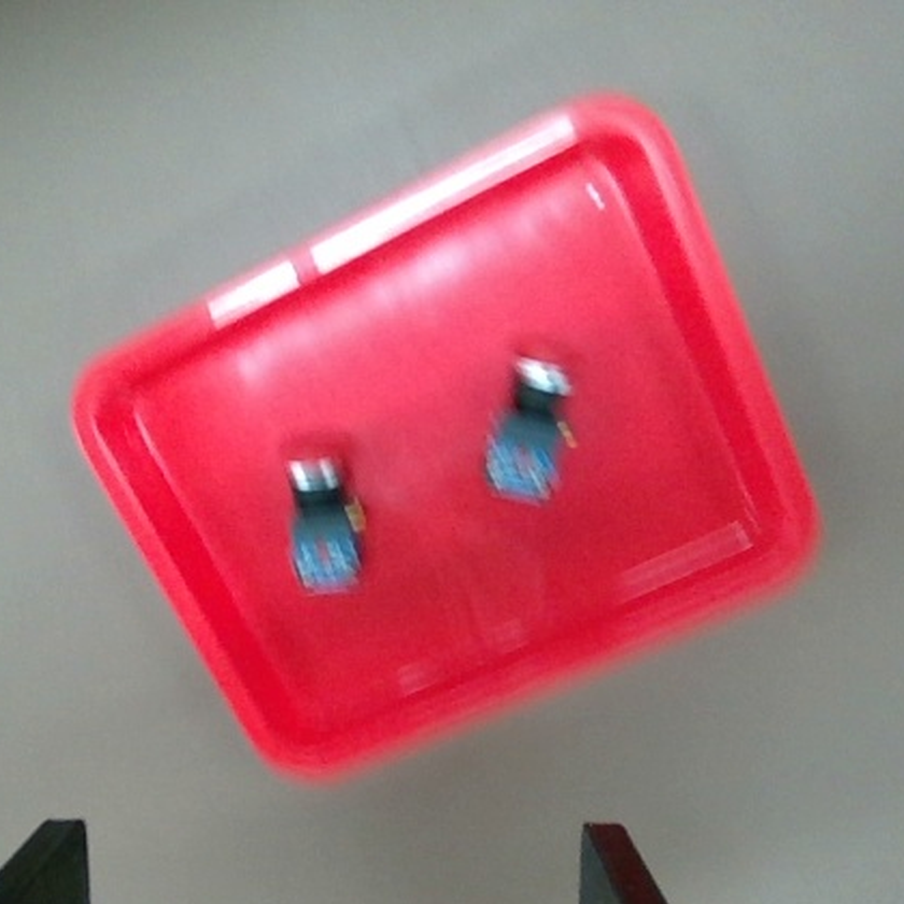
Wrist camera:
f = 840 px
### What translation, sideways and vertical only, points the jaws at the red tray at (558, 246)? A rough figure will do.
10 centimeters to the right; 18 centimeters up

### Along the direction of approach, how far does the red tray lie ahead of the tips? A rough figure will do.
28 centimeters

